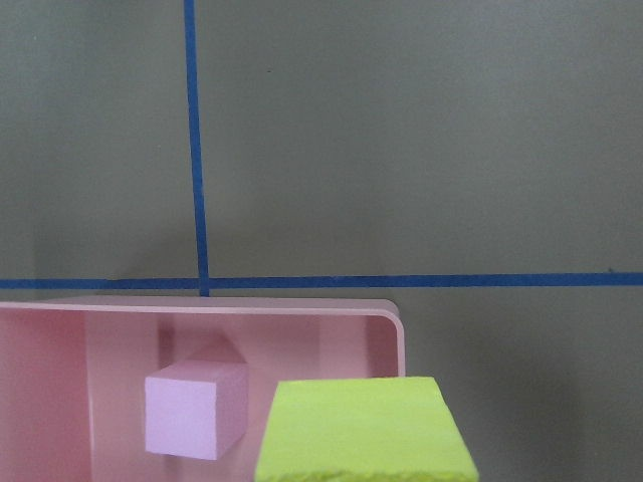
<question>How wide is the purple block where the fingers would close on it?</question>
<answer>Something like 8.3 centimetres.</answer>
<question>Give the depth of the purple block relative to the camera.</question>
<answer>About 36.1 centimetres from the camera.</answer>
